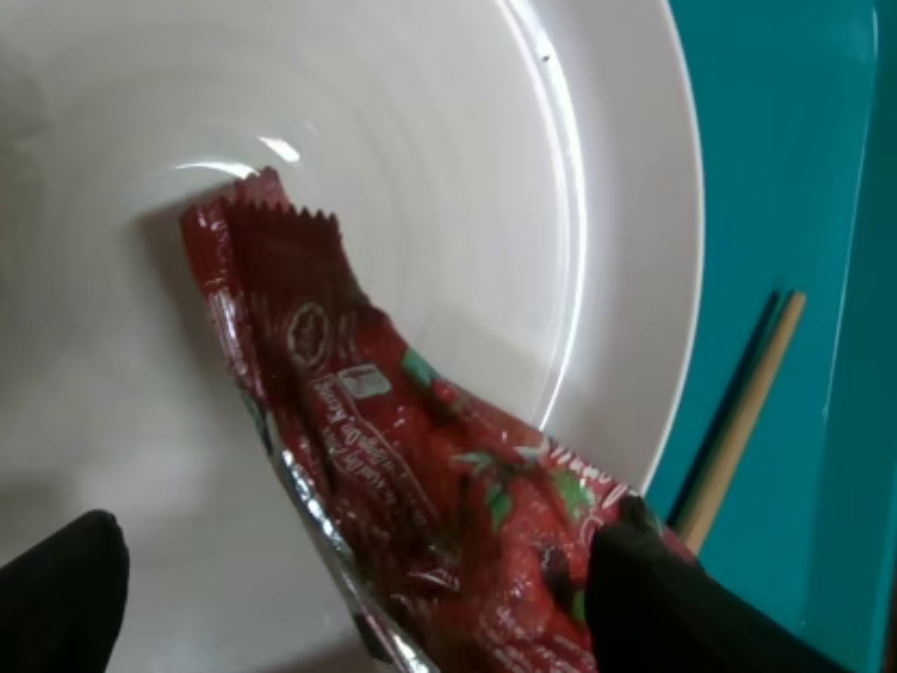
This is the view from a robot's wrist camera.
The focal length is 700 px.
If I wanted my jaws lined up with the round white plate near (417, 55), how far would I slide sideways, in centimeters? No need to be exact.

right: 1 cm

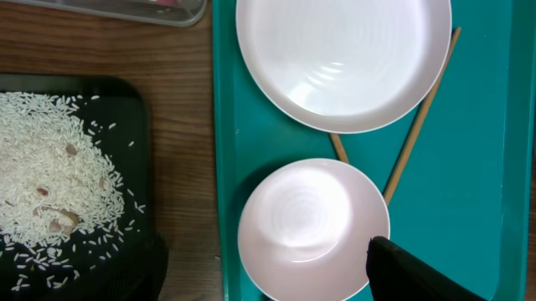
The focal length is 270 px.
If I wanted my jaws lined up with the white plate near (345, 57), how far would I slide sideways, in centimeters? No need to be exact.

right: 7 cm

